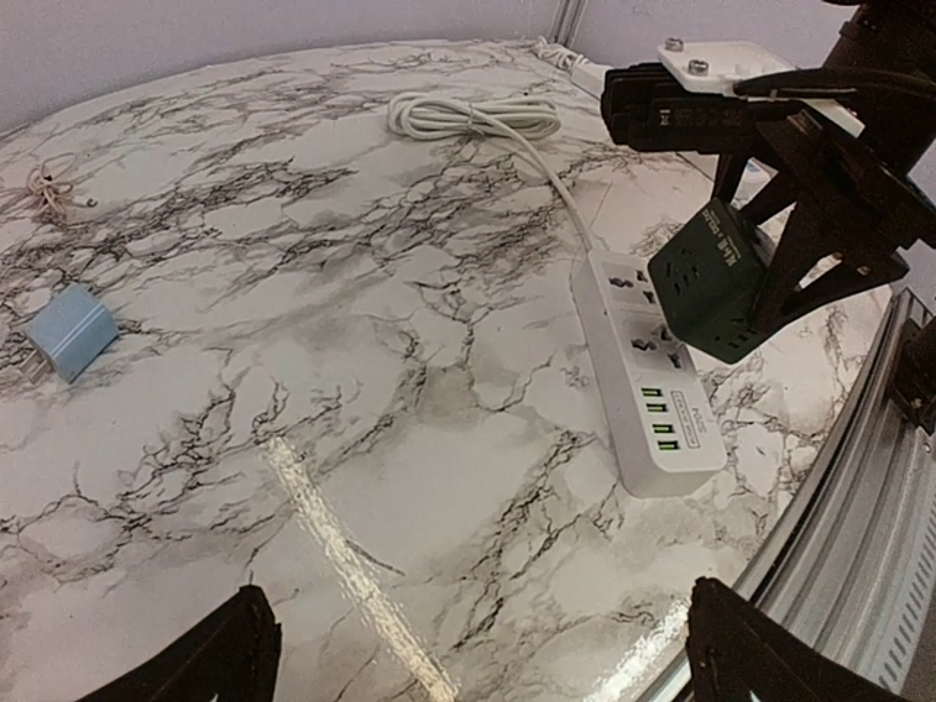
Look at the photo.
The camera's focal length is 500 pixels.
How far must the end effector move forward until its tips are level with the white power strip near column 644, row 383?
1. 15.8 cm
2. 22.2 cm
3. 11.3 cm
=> 1.
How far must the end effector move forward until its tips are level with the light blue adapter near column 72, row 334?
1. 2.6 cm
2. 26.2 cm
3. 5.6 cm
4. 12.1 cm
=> 4.
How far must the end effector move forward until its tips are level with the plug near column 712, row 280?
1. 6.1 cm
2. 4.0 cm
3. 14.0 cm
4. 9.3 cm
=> 3.
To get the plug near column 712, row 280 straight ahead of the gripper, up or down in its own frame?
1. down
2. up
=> 2.
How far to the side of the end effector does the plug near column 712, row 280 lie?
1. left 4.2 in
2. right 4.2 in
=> 2.
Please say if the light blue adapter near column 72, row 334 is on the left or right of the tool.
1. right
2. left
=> 2.
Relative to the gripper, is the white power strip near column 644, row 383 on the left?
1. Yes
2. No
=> 2.
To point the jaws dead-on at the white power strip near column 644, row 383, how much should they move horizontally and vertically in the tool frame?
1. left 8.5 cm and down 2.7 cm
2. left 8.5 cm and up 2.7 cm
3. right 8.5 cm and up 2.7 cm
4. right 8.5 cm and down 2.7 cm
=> 4.
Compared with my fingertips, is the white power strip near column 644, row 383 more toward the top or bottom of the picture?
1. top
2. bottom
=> 1.
